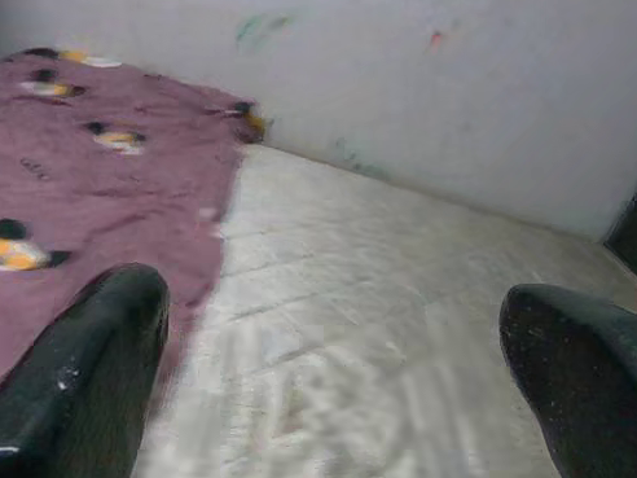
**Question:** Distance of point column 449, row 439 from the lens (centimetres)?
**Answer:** Around 66.0cm.

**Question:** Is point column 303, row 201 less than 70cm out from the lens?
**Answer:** no

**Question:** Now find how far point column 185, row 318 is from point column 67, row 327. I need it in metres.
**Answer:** Looks like 0.637m.

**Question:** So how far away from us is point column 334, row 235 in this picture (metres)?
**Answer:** Depth: 1.074m.

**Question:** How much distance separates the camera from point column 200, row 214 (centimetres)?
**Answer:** The depth is 91.3cm.

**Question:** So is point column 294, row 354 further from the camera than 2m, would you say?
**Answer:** no

